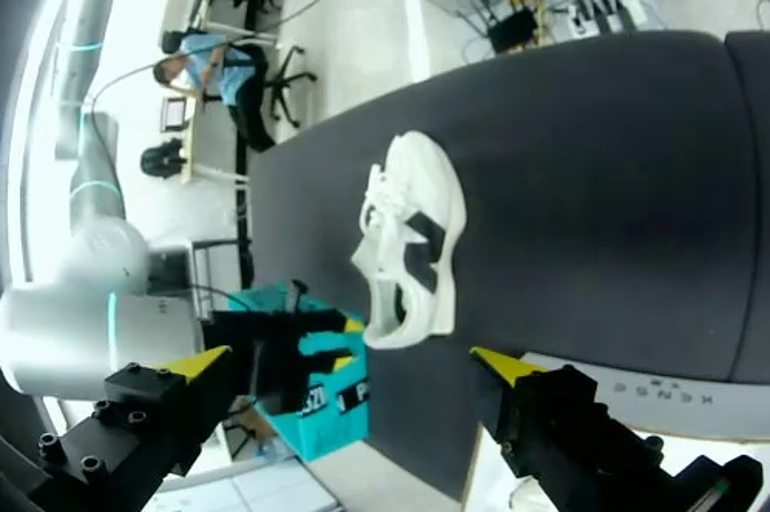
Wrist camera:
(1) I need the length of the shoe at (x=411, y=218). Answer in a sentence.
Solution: I make the shoe at (x=411, y=218) about 11.1 inches.
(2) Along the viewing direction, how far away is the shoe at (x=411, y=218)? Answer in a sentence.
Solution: That's 15.9 inches.
